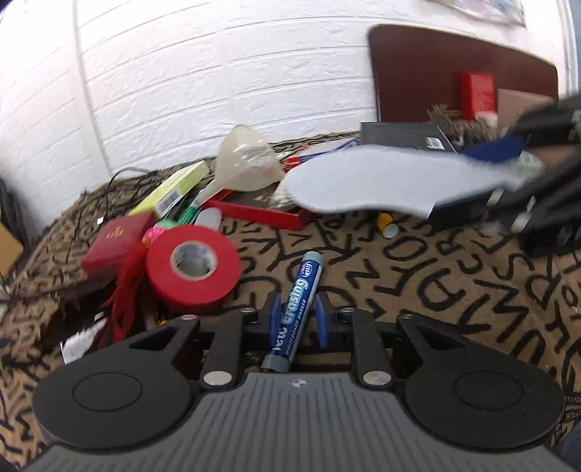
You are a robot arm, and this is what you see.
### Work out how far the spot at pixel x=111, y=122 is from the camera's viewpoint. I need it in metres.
0.452 metres.

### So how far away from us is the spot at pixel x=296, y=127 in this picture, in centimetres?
55.6 centimetres.

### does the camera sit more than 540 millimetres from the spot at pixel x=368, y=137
No.

